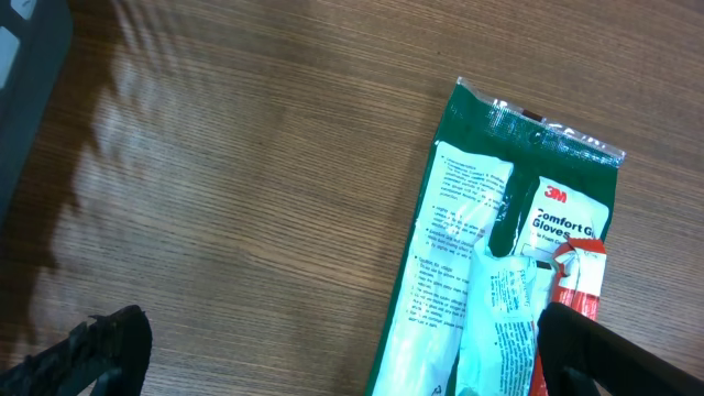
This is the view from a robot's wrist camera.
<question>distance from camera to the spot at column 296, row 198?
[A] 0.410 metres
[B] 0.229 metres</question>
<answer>[B] 0.229 metres</answer>
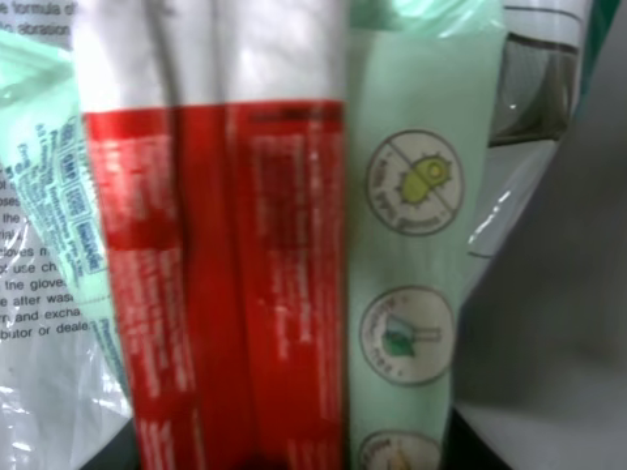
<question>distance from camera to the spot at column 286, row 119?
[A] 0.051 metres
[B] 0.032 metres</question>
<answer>[A] 0.051 metres</answer>
